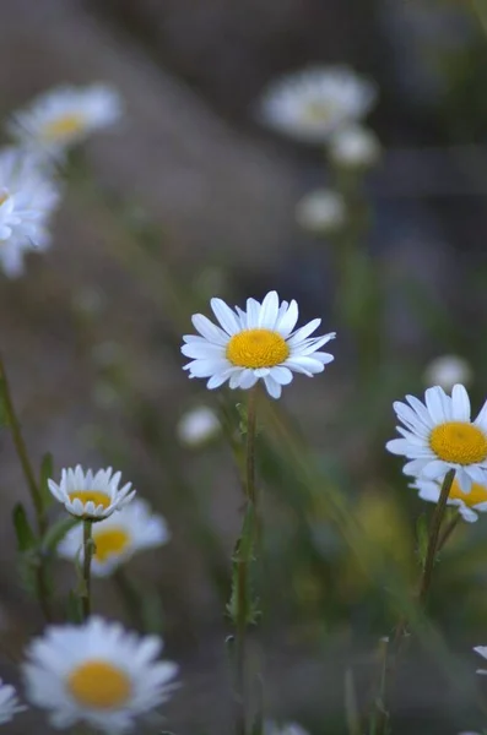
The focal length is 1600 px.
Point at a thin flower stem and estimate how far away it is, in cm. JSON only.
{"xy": [434, 535], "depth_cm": 40.2}
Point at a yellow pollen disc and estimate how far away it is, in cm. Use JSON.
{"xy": [256, 349], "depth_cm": 41.7}
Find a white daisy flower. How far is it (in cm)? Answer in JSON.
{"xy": [254, 346], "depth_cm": 41.8}
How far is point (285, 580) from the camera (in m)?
0.625
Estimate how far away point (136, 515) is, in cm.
52.6
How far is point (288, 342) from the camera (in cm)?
42.9
